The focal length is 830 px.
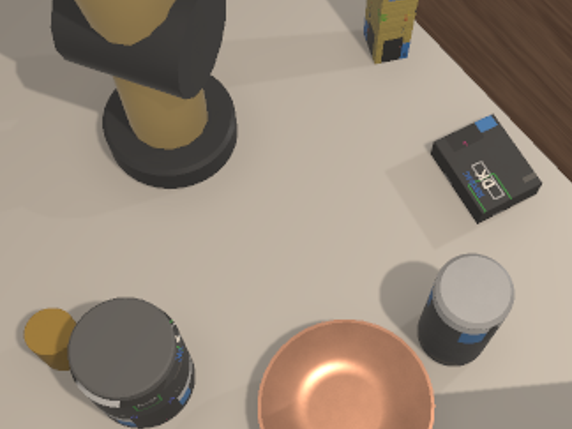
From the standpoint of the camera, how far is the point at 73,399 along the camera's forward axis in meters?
0.748

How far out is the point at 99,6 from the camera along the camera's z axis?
1.999ft

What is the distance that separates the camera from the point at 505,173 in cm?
80.7

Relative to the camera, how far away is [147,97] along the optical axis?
29.01 inches

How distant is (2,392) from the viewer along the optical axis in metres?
0.752

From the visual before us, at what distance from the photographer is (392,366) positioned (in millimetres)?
737

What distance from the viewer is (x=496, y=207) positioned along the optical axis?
2.610 ft

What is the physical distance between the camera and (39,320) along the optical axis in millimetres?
725

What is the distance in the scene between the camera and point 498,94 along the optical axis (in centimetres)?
139.8
